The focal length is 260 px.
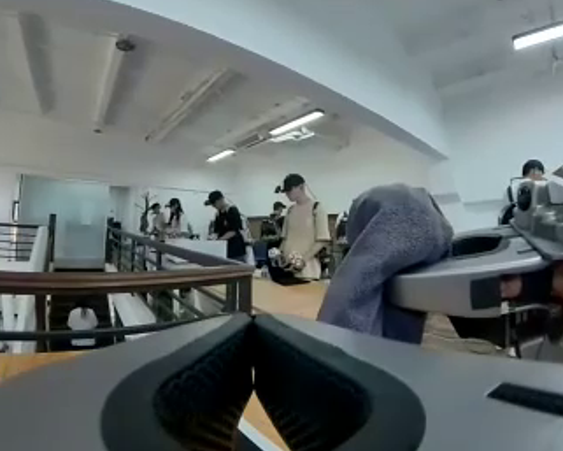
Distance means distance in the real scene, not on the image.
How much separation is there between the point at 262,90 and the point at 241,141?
1.405m

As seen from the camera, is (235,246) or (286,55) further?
(235,246)

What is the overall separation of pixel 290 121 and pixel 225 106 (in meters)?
1.360

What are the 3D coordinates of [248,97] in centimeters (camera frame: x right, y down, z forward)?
(-55.0, -223.3, 425.4)

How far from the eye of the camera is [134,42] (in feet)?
6.254

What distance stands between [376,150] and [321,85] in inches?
128.14

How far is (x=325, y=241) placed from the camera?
7.233ft

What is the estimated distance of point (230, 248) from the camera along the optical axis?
306.1 cm

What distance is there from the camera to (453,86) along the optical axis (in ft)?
11.108

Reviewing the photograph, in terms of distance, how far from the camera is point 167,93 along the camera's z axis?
162.92 inches

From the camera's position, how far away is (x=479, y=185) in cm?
336.9

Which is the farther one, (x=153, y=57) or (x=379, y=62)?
(x=153, y=57)

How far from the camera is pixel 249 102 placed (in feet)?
14.581

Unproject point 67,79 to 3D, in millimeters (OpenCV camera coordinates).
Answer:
(-3640, -2421, 3228)

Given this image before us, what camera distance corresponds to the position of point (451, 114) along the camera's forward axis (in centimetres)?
353.9

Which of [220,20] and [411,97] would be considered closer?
[220,20]

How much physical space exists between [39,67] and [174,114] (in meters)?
2.561

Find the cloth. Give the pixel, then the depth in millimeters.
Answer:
[383, 250], 166 millimeters
